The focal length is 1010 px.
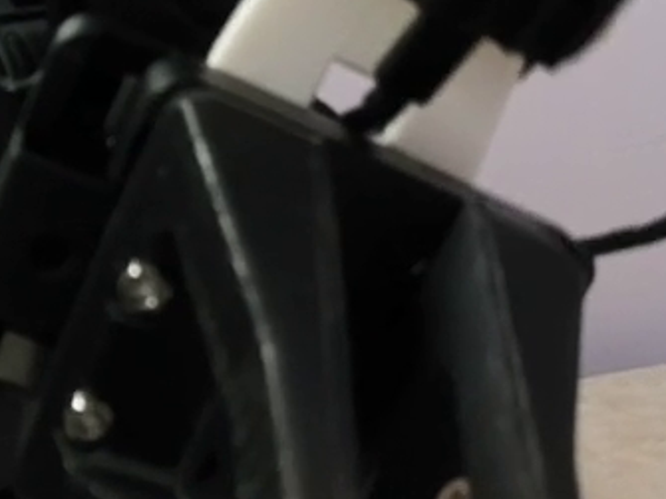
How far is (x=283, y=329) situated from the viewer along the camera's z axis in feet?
0.350

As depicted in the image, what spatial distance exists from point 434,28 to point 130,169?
0.053 m

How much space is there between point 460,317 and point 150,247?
4.3 centimetres

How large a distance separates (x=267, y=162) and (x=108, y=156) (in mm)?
33

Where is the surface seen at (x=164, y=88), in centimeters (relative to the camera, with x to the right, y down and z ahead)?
(-2.3, -2.2, 13.8)

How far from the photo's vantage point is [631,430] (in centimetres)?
67.3

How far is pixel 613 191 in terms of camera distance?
2.587ft

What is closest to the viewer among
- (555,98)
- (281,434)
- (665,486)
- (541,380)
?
(281,434)

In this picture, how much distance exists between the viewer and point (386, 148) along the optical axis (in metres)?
0.160

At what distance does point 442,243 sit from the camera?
0.500ft

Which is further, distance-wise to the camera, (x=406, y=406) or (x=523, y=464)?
(x=406, y=406)

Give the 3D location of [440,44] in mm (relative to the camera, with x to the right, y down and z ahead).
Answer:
(17, -33, 161)

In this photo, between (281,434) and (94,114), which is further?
(94,114)

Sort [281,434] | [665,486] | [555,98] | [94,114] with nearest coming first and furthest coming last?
1. [281,434]
2. [94,114]
3. [665,486]
4. [555,98]

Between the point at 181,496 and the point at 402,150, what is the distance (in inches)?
2.58

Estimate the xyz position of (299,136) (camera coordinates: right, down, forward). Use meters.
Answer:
(-0.005, -0.015, 0.136)

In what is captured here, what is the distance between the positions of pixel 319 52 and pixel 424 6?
2.6 cm

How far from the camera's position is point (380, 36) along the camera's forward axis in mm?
163

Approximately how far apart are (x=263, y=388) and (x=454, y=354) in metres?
0.041

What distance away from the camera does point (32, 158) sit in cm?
14.7

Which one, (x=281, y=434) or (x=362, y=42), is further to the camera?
(x=362, y=42)

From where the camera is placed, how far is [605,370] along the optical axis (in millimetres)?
829

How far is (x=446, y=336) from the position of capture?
0.141 m
